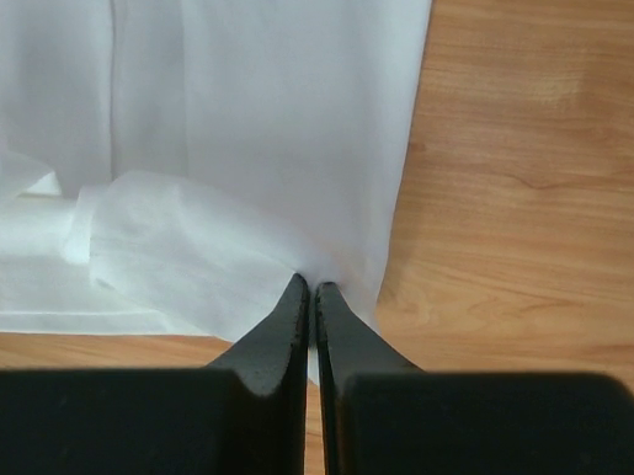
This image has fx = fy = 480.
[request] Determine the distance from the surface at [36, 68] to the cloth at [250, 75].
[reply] 11.2 cm
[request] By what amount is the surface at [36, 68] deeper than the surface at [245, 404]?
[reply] 19.7 cm
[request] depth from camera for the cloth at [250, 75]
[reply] 22.4 cm
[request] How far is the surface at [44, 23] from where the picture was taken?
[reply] 22.8 cm
